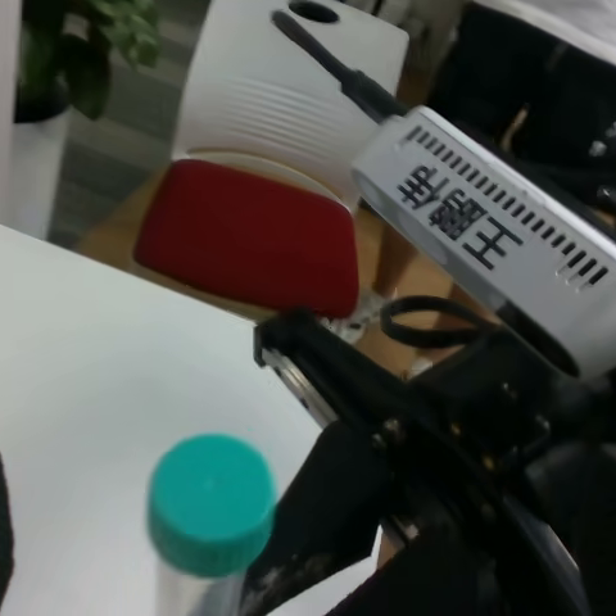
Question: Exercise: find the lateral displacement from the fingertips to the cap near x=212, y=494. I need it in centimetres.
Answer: 1.4 cm left

